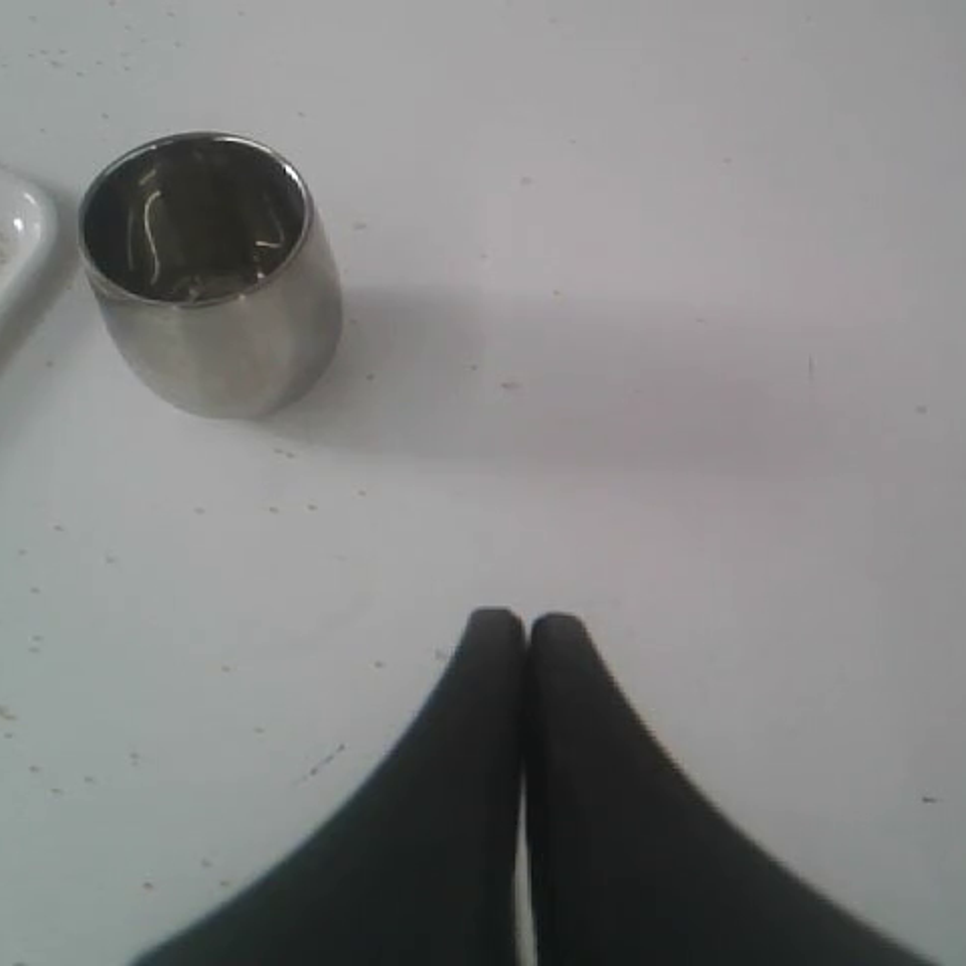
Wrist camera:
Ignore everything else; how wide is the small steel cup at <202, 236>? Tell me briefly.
The true width of the small steel cup at <202, 236> is 75 mm.

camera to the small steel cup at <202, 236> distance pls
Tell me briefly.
The small steel cup at <202, 236> has a depth from the camera of 378 mm.

